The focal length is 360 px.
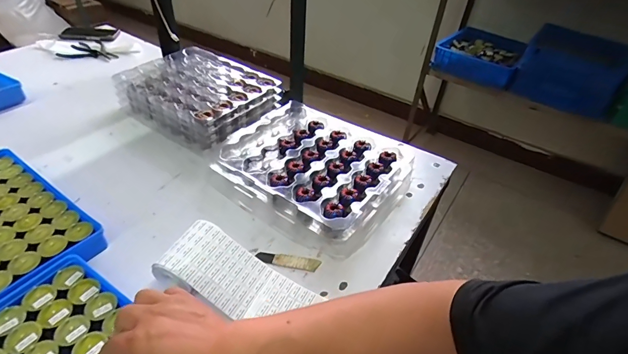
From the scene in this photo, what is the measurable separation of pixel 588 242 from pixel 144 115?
181.2 cm

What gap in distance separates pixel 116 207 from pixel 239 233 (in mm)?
220

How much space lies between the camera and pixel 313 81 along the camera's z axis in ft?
8.055

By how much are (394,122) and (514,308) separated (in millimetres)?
2062

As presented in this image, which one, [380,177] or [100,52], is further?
[100,52]

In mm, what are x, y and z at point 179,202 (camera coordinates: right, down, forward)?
(-236, 45, 629)

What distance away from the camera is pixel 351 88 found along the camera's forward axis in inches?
94.63

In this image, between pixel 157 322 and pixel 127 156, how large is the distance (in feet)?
1.539

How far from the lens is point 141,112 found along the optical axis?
2.629ft

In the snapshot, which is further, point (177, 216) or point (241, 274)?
point (177, 216)

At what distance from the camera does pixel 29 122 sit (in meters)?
0.772

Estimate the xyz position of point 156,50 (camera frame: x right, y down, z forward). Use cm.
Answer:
(-46.4, -37.2, 105.6)

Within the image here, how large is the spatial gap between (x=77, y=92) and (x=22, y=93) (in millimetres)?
108

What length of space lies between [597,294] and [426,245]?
1.277 m

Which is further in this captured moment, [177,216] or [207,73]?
[207,73]

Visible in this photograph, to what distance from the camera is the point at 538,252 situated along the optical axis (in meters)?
1.514

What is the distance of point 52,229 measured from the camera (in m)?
0.527

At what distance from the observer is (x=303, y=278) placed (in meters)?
0.514

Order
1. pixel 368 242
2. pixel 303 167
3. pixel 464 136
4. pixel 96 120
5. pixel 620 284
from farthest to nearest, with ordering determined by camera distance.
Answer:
pixel 464 136
pixel 96 120
pixel 303 167
pixel 368 242
pixel 620 284

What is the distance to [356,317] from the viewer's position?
0.365 m

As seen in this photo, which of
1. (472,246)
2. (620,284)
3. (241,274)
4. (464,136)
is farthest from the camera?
(464,136)

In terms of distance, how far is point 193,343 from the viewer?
34.5 centimetres

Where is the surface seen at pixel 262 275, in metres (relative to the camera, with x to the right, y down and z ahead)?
(-0.072, 0.138, 0.502)
